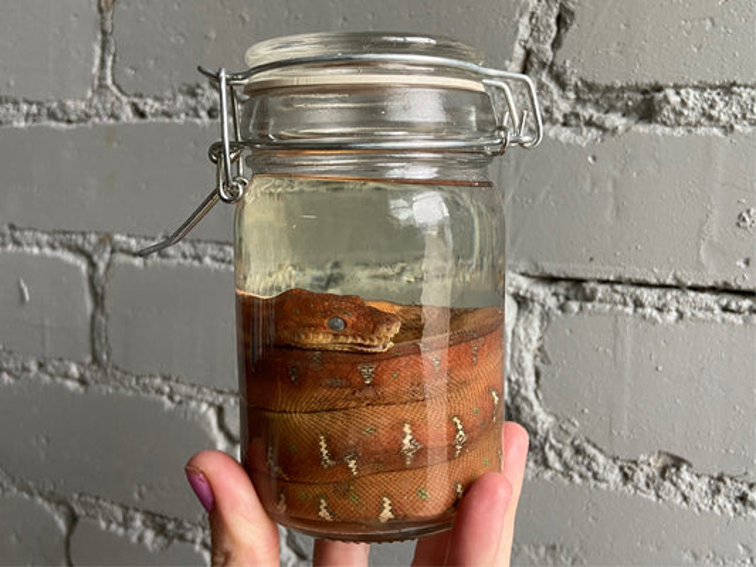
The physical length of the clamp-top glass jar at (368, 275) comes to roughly 13.0 centimetres.
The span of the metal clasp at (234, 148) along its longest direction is 11.5 centimetres.
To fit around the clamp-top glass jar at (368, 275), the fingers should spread 8.9 centimetres.
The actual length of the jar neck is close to 6.2 centimetres.
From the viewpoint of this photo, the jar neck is 31.5 centimetres away.
